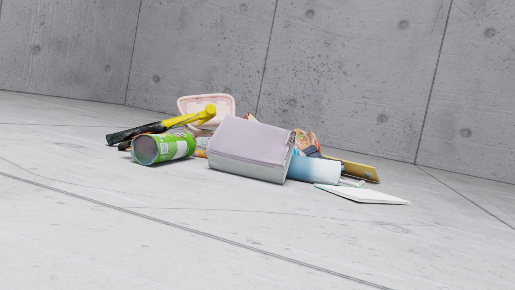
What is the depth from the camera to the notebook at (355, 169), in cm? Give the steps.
Opposite edges: (323, 155), (375, 168)
Physical span parallel to the image plane ≈ 18.5 cm
Apparent span = sqrt((375 - 323)^2 + (168 - 155)^2) = 54 px
Focal length ≈ 370 px
Depth = focal length * physical span / apparent span = 370 * 18.5 / 54 = 126.8 cm
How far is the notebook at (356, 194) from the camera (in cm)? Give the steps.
Opposite edges: (314, 184), (410, 204)
Physical span parallel to the image plane ≈ 25.4 cm
Apparent span = sqrt((410 - 314)^2 + (204 - 184)^2) = 98 px
Depth = focal length * physical span / apparent span = 370 * 25.4 / 98 = 95.9 cm
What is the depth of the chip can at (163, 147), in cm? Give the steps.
Opposite edges: (131, 150), (196, 147)
Physical span parallel to the image plane ≈ 16.1 cm
Apparent span = sqrt((196 - 131)^2 + (150 - 147)^2) = 65 px
Depth = focal length * physical span / apparent span = 370 * 16.1 / 65 = 91.6 cm
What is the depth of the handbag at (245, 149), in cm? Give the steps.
Opposite edges: (210, 138), (291, 159)
Physical span parallel to the image plane ≈ 21.0 cm
Apparent span = sqrt((291 - 210)^2 + (159 - 138)^2) = 84 px
Depth = focal length * physical span / apparent span = 370 * 21.0 / 84 = 92.5 cm
